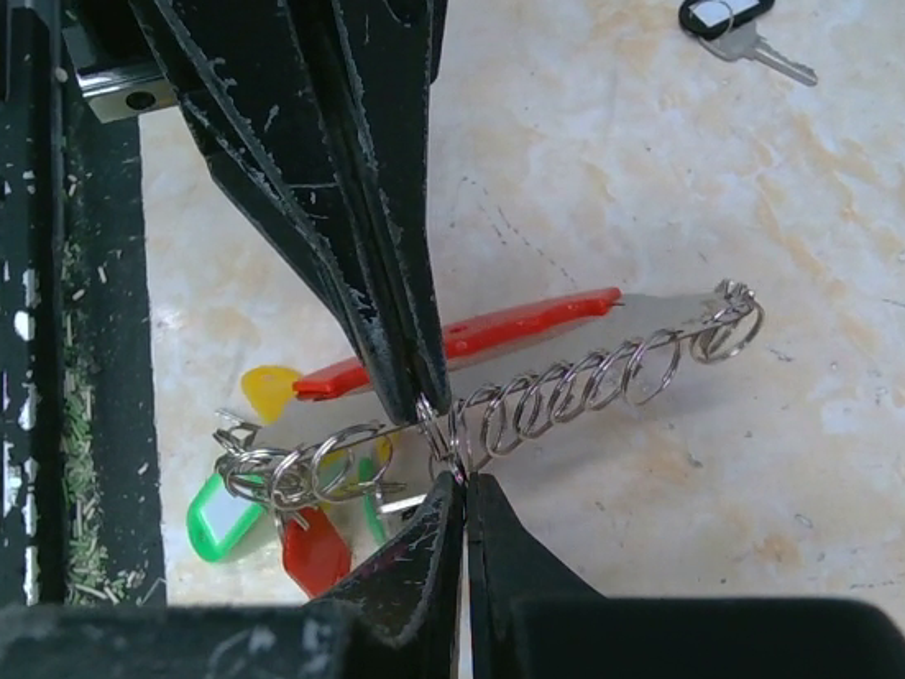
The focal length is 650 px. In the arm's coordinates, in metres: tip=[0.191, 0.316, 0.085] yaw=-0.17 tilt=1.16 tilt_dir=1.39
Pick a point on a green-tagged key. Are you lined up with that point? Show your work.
Green-tagged key: pixel (219, 518)
Spot straight below the gripper: (467, 520)
Offset right in the image ≈ -0.080 m
Offset up in the image ≈ -0.003 m
Image right, in the arm's axes = (cos(yaw), sin(yaw)) = (cos(-0.17), sin(-0.17)) = (0.986, -0.169)
Image up, in the arm's axes = (-sin(yaw), cos(yaw)) = (0.169, 0.986)
Move = offset right * image right + offset up * image up = -0.080 * (0.986, -0.169) + (-0.003) * (0.169, 0.986) = (-0.079, 0.011) m
New position = tip + move = (0.191, 0.316) + (-0.079, 0.011) = (0.112, 0.327) m
Distance to move = sqrt((-0.079)^2 + 0.011^2) = 0.080 m
Lined up (within 0.02 m)? 0.080 >= 0.02, so no
